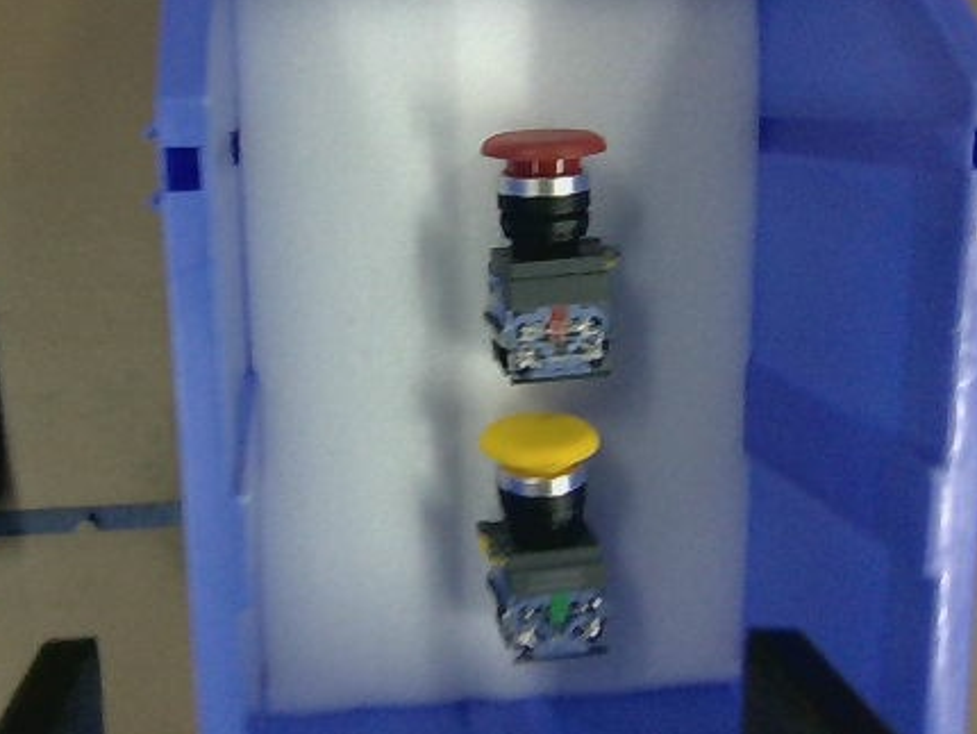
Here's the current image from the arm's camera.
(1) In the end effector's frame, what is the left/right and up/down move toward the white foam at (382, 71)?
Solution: 2 millimetres right, 104 millimetres up.
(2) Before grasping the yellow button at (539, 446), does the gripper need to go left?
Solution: No.
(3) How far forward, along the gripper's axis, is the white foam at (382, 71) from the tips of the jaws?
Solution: 197 millimetres.
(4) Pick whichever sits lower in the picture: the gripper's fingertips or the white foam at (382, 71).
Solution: The gripper's fingertips.
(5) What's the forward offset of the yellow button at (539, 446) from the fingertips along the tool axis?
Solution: 180 millimetres.
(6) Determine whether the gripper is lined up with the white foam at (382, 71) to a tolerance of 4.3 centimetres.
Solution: No.
